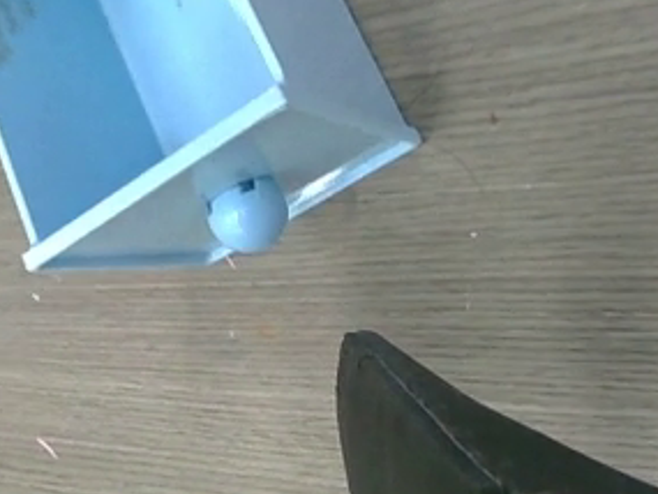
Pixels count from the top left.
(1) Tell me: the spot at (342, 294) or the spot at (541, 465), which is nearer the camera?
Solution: The spot at (541, 465)
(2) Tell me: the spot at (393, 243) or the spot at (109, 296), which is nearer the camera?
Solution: The spot at (393, 243)
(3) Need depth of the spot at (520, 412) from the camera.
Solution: 0.226 metres
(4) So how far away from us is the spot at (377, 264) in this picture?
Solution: 0.243 metres
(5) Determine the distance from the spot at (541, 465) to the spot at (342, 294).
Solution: 0.156 metres
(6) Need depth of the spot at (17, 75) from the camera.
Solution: 0.223 metres
